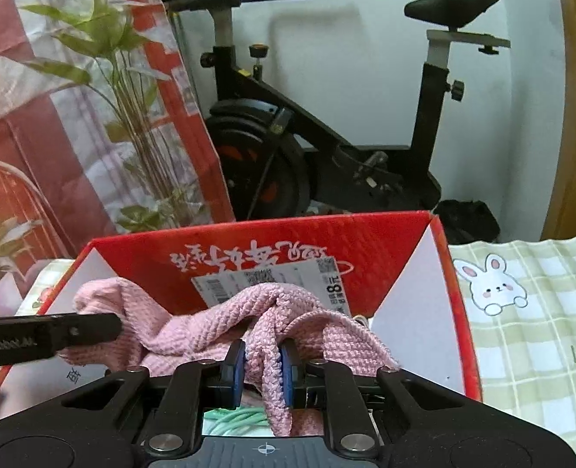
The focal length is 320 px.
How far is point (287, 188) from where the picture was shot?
1.053 m

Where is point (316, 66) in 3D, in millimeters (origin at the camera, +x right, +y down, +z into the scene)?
(108, -588, 1028)

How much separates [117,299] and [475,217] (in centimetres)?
111.1

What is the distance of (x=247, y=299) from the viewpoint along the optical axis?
14.5 centimetres

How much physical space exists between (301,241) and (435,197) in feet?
2.559

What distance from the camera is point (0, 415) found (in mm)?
140

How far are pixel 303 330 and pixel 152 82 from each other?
802 mm

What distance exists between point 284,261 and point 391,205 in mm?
733

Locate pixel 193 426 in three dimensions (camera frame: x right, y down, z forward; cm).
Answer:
(-1.9, 4.0, 5.7)

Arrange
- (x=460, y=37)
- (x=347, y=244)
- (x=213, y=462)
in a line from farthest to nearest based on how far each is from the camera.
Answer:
(x=460, y=37) → (x=347, y=244) → (x=213, y=462)

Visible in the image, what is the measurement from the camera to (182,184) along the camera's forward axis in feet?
2.796

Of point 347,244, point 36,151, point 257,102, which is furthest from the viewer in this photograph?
point 257,102

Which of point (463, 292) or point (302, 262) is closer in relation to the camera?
point (302, 262)

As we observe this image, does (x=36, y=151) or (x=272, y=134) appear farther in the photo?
(x=272, y=134)

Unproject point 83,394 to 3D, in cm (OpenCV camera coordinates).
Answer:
(-5.2, 4.0, 6.4)

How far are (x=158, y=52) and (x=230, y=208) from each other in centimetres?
55.2

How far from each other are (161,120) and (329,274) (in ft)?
2.304

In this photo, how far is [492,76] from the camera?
78.3 centimetres

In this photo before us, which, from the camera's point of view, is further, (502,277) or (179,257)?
(502,277)

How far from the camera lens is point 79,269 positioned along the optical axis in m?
0.258

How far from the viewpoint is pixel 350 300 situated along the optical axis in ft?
0.844

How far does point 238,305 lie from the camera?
0.474 feet

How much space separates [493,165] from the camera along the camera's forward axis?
0.950 m
